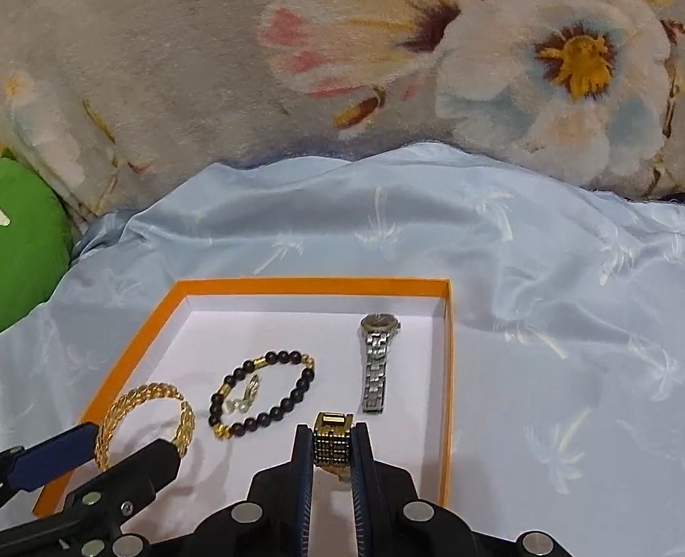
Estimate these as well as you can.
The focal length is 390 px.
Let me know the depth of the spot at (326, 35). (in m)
0.275m
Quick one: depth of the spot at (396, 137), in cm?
33.7cm
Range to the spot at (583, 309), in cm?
21.7cm
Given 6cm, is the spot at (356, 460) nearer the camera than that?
no
